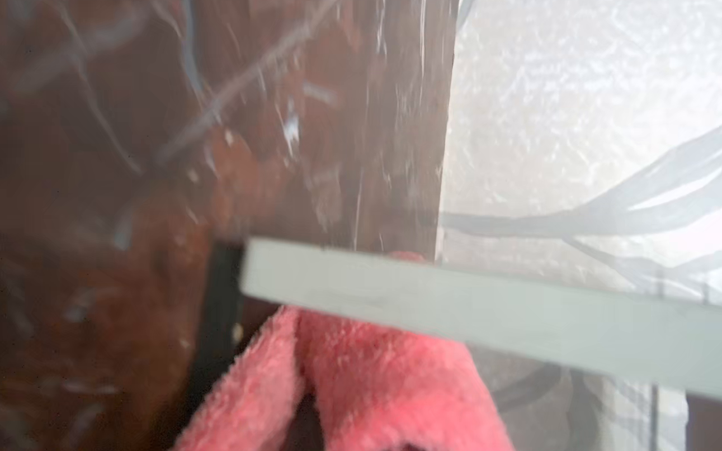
Is pixel (705, 177) nearer to the point the photo was taken from than pixel (317, 180)? no
Is pixel (405, 135) nearer to the point the photo was taken from than pixel (179, 46)? no
Is pixel (210, 400) nearer to the point the photo was taken from than pixel (333, 106)? yes
1.4 inches — is pixel (128, 165) closer than that to the camera? no
